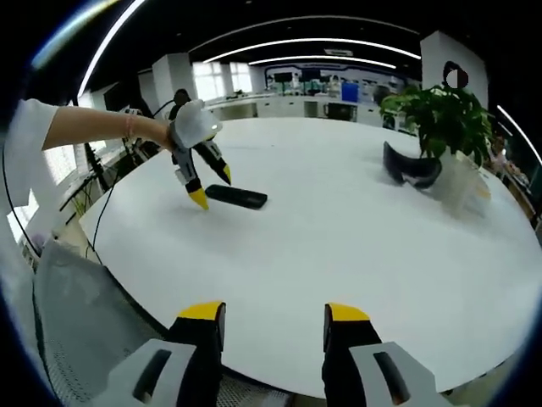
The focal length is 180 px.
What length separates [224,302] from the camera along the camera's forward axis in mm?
202

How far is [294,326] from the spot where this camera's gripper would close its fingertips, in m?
0.081

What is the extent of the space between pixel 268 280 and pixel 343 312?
5.68 inches

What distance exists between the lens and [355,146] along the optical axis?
0.555 meters

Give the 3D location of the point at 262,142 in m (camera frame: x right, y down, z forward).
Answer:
(-0.040, -0.287, 0.643)

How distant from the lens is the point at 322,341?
6.08 inches

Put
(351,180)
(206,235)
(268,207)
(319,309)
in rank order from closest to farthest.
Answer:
(319,309)
(206,235)
(268,207)
(351,180)

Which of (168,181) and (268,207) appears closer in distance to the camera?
(268,207)

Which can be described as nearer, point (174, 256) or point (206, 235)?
point (174, 256)

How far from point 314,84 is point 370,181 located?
16.847 feet

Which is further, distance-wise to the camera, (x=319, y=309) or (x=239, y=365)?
(x=319, y=309)

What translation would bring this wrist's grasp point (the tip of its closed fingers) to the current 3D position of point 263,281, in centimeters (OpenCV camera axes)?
(-2.2, 2.7, 9.3)

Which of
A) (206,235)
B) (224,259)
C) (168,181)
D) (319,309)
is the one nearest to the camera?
(319,309)

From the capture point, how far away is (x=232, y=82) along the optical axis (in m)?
4.114

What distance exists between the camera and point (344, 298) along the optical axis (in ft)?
0.621

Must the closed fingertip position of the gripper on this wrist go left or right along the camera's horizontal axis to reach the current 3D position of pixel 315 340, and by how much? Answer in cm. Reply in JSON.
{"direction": "right", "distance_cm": 3.5}

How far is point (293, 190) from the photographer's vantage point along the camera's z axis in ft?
1.210

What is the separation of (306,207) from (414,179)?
1.013 ft

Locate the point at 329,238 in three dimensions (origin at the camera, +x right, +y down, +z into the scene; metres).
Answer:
(0.088, 0.033, 0.263)

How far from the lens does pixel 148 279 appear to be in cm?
22.8

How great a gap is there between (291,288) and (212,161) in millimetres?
278

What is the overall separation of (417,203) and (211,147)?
0.454 metres

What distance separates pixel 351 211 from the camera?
11.92 inches

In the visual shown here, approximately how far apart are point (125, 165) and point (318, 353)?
7.917 ft

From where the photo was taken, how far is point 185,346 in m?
0.054

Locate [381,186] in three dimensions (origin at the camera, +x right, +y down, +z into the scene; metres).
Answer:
(0.252, -0.069, 0.354)

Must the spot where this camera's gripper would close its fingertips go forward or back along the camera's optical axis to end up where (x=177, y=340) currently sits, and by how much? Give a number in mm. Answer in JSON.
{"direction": "back", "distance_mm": 69}
